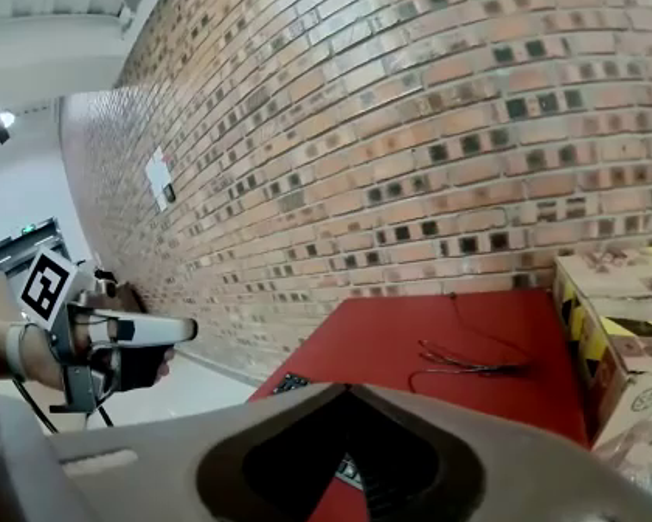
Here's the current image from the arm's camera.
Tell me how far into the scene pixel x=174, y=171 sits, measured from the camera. 42.8 in
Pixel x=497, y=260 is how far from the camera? 19.9 in
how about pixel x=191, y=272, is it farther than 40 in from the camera yes
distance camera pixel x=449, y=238 21.8 in
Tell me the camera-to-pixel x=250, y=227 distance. 36.8 in
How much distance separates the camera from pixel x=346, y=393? 3.8 in
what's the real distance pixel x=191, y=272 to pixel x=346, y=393 62.1 in
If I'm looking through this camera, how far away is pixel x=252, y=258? 39.8 in
